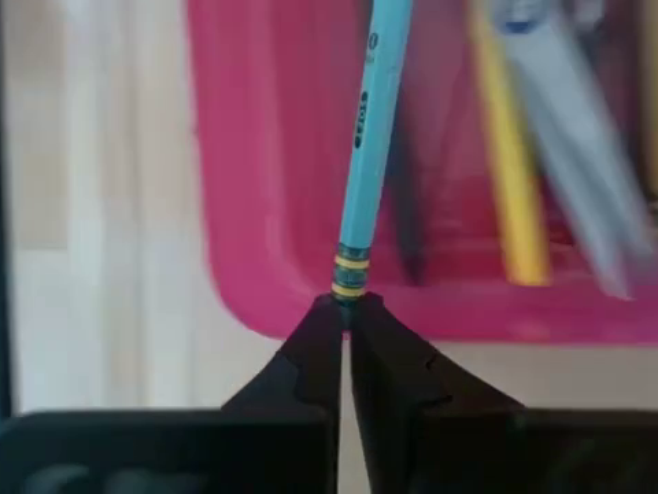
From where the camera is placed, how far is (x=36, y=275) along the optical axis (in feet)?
0.71

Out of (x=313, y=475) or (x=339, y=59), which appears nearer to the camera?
(x=313, y=475)

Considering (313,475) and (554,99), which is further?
(554,99)

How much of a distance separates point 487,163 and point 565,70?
0.107 ft

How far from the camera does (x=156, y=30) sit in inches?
7.26

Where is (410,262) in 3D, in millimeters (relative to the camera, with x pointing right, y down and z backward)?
(26, 5, -144)

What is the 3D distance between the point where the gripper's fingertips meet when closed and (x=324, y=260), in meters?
0.05

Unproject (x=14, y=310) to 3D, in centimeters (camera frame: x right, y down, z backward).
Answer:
(-16.6, 3.4, -22.4)

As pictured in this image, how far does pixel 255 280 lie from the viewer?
150 millimetres

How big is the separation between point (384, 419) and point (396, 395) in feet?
0.04

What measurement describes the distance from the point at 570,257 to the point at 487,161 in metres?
0.04

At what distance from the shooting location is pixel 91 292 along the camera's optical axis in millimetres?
204

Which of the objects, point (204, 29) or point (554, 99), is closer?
point (554, 99)

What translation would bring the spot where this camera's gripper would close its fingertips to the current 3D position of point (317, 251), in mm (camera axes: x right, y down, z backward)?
(-10, -17, -50)

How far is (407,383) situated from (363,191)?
0.145ft

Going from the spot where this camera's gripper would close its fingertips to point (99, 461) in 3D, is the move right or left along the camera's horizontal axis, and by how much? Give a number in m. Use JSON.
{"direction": "left", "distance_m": 0.024}

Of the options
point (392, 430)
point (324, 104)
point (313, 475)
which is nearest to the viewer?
point (313, 475)

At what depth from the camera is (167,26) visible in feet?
0.60

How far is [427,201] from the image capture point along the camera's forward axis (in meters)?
0.15

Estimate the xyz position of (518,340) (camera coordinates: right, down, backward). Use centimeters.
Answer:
(5.0, 2.5, -11.9)

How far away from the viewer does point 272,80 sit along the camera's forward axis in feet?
0.53

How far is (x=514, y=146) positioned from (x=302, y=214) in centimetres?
7.3

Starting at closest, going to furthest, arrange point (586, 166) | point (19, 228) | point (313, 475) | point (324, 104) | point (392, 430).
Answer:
point (313, 475) → point (392, 430) → point (586, 166) → point (324, 104) → point (19, 228)

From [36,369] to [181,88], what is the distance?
16.3 cm

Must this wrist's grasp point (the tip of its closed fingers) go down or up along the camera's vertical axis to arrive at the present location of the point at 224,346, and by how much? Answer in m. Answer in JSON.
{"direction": "down", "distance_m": 0.022}

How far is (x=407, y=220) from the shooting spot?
146mm

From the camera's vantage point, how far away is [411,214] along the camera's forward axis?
146mm
